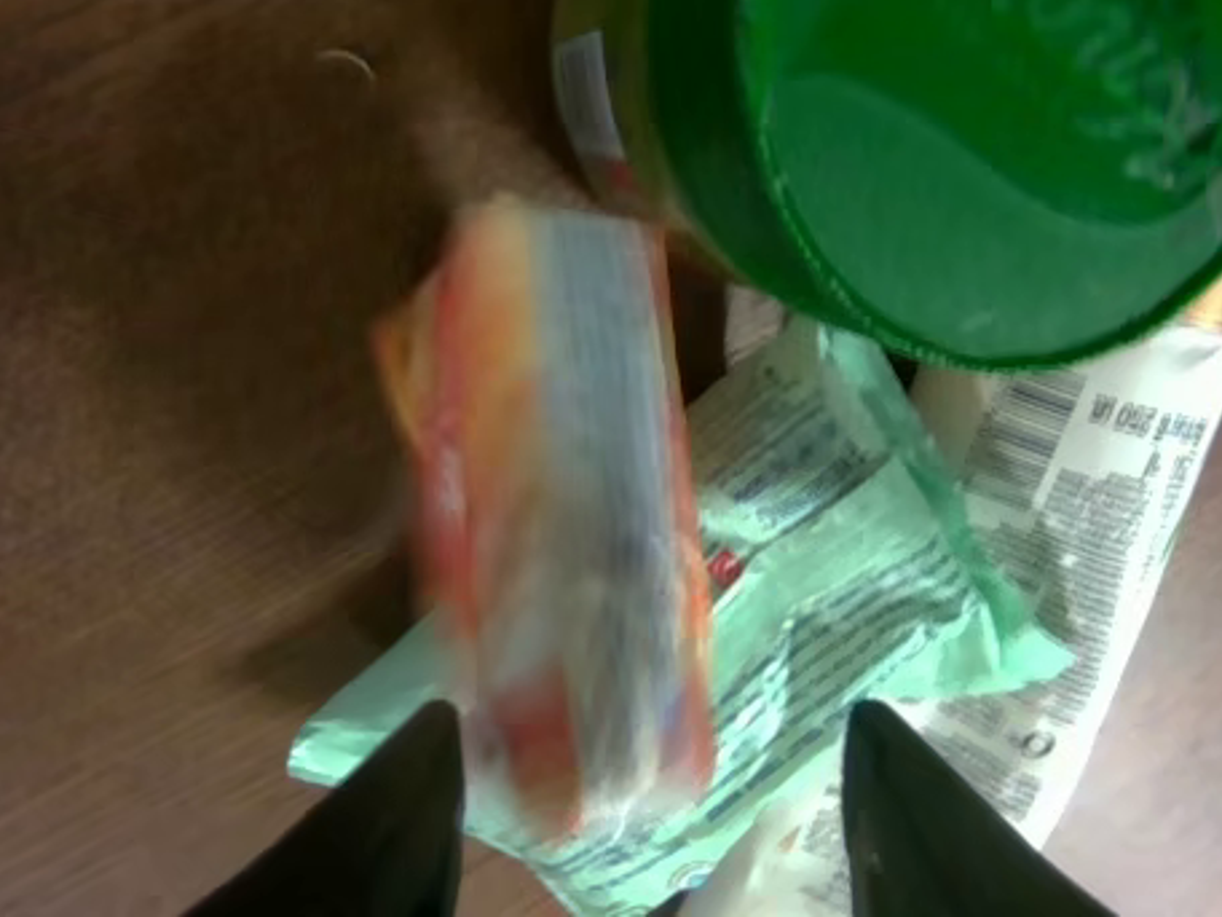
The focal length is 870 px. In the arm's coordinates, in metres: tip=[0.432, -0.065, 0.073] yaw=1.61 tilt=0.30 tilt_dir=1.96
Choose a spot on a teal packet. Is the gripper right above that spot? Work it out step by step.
Teal packet: at (872, 609)
Going straight down, the gripper lands at: (590, 634)
Error right in the image ≈ 0.052 m
Error up in the image ≈ -0.011 m (measured parallel to the ground, though from here the point appears above the landing spot)
Image right, in the arm's axes = (cos(yaw), sin(yaw)) = (cos(1.61), sin(1.61)) = (-0.039, 0.999)
Image up, in the arm's axes = (-sin(yaw), cos(yaw)) = (-0.999, -0.039)
Move = error right * image right + error up * image up = 0.052 * (-0.039, 0.999) + (-0.011) * (-0.999, -0.039) = (0.009, 0.052) m
Target = tip + move = (0.432, -0.065) + (0.009, 0.052) = (0.441, -0.013) m
Distance to move = sqrt(0.009^2 + 0.052^2) = 0.053 m
Lined up (within 0.02 m)? 0.053 >= 0.02, so no
